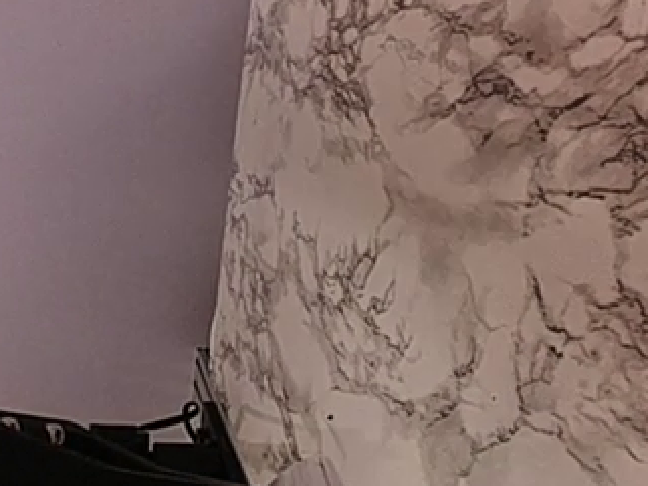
Can you tell how far pixel (x=150, y=200) is from the camera in centimeters?
75.6 cm or so.

Can you tell how far pixel (x=166, y=238) is from the camera in centimeters?
77.1 cm or so.

Can you tell how far pixel (x=221, y=462) is from the camera in centimeters?
60.8 cm or so.

Can you tell how far pixel (x=604, y=396) is from the camera in centimeters?
17.8 cm or so.

Can you tell how far pixel (x=188, y=71) is from the camera in centimeters?
74.2 cm or so.

Can you tell how far pixel (x=265, y=414) is from the camera in centimeters?
50.4 cm or so.

